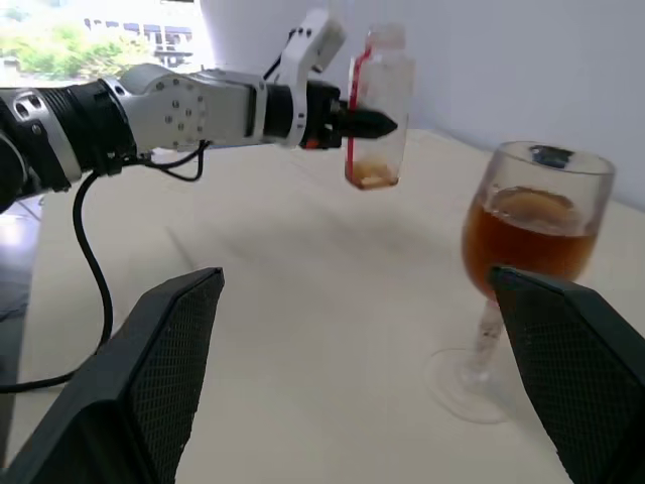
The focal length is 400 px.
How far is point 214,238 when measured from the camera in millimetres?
449

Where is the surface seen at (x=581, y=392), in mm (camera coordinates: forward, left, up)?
(69, -46, -26)

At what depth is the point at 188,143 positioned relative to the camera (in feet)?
1.05

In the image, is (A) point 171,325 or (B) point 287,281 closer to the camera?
(A) point 171,325

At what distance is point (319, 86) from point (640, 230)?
0.46 metres

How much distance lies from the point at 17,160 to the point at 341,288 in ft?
0.88

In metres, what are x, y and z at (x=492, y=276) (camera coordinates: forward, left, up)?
(0.102, -0.045, -0.009)

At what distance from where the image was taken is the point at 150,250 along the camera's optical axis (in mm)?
421

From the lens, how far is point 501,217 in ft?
0.70

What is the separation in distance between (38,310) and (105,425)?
346mm

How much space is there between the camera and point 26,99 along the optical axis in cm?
25.0

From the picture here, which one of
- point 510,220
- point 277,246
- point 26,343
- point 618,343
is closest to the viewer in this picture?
point 618,343

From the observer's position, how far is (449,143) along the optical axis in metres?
0.81

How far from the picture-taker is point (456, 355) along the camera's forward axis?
0.31m

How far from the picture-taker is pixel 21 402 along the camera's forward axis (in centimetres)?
27.3

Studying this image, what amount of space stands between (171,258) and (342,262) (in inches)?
6.96

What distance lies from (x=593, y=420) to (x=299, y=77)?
0.34m

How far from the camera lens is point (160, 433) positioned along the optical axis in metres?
0.07

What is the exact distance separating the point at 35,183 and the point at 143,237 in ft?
0.60

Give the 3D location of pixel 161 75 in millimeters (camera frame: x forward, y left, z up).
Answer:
(286, 113, 121)

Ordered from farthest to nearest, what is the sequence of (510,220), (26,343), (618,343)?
(26,343), (510,220), (618,343)

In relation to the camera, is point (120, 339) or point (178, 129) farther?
point (178, 129)
